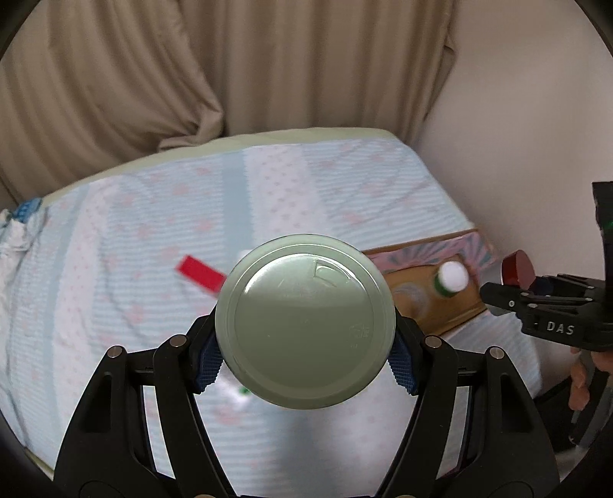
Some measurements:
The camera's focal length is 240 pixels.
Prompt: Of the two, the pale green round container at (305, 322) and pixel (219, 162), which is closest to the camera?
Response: The pale green round container at (305, 322).

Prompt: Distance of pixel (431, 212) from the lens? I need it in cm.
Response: 57.1 centimetres.

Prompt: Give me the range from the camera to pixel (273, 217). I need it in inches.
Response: 21.0 inches.

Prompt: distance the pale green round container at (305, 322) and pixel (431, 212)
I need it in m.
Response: 0.599 metres.

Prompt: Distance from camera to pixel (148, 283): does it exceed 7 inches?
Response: Yes.

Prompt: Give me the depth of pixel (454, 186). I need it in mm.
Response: 790 millimetres.

